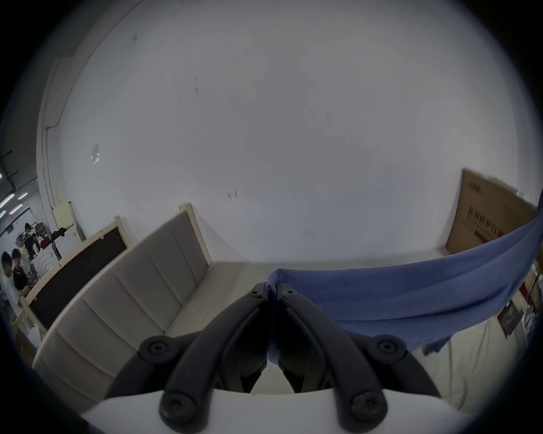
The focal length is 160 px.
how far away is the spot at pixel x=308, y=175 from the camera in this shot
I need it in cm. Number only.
63.1
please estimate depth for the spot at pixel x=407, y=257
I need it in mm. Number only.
633
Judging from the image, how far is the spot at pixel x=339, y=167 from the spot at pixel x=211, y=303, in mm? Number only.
791
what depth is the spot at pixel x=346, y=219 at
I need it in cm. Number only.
67.7
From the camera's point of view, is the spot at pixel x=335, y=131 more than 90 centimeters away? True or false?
false
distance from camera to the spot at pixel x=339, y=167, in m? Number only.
0.592
